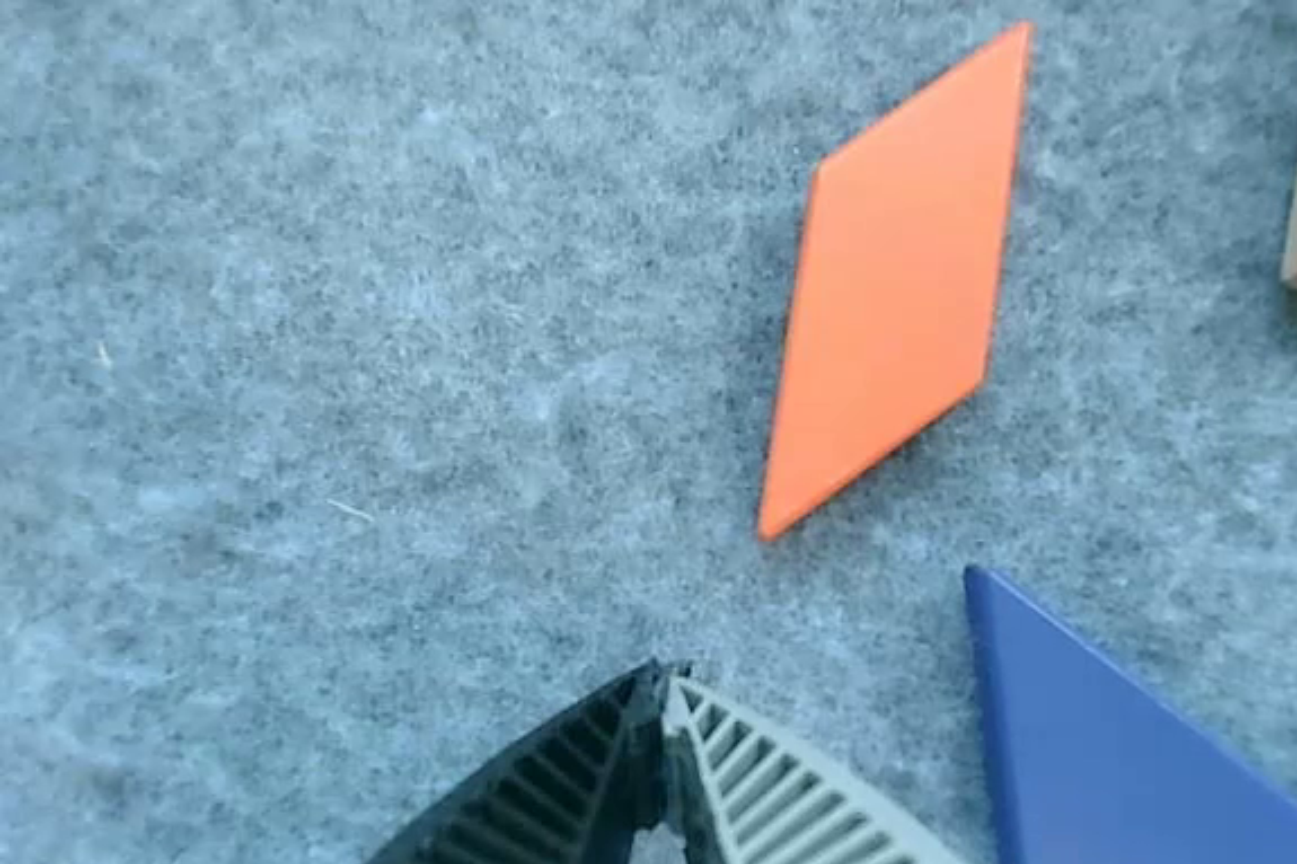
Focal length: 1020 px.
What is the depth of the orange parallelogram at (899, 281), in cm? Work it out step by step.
Actual span ≈ 2.4 cm
Edges: (799, 266), (995, 296)
Apparent span = √((995 − 799)² + (296 − 266)²) = 198 px
Depth = focal length × actual span ÷ apparent span = 1020 × 2.4 ÷ 198 = 12.4 cm
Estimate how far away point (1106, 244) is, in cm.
13.5
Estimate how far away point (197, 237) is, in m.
0.137
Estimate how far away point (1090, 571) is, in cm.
13.2
